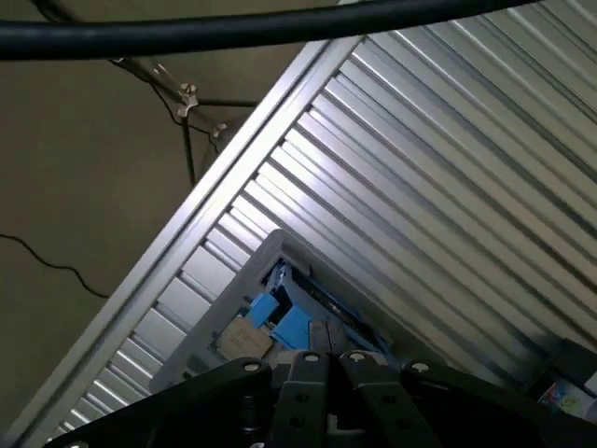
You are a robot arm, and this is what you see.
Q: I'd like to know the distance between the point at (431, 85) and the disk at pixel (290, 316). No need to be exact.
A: Around 26 cm, point to point.
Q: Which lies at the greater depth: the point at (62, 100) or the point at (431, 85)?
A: It would be the point at (62, 100).
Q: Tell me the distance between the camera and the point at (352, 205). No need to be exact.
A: About 35 cm.
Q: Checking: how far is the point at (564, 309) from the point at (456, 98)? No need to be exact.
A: About 23 cm apart.
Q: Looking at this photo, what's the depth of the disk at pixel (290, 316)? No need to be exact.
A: Estimated at 19 cm.
